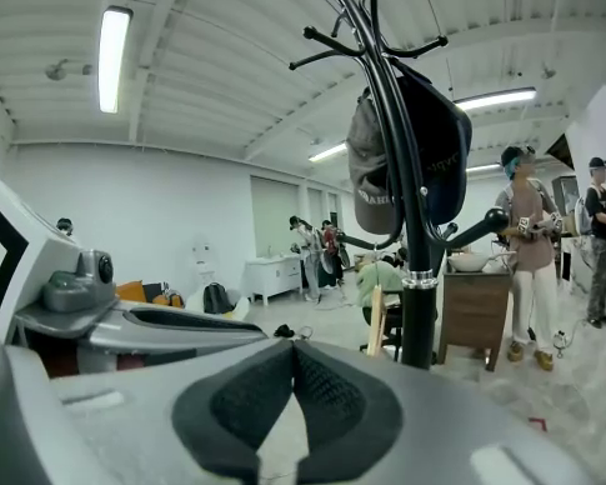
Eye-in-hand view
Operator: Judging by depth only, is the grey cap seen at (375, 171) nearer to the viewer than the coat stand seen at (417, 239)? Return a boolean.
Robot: False
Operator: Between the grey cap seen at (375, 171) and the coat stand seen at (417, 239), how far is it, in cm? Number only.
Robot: 14
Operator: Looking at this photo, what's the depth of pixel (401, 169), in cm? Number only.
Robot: 26
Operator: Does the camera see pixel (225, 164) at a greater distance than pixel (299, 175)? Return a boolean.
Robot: False
